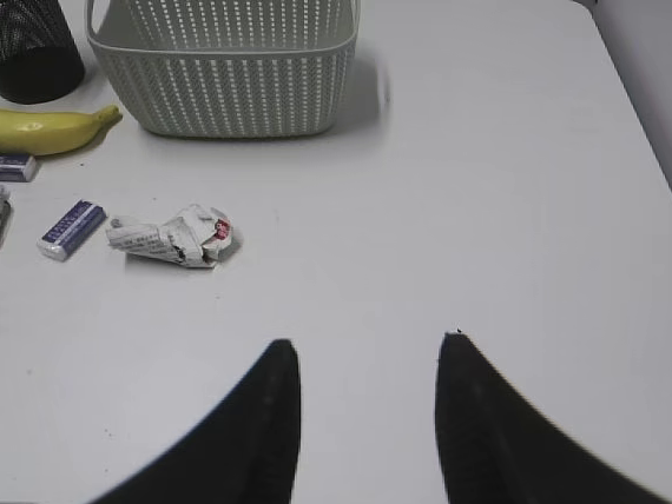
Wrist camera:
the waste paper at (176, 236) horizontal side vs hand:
left
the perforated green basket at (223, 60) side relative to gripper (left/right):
left
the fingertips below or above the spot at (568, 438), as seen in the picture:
above
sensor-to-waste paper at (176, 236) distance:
40.4 cm
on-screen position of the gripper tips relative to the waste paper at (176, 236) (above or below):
below
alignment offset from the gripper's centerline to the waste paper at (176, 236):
left 13.1 cm and down 7.9 cm
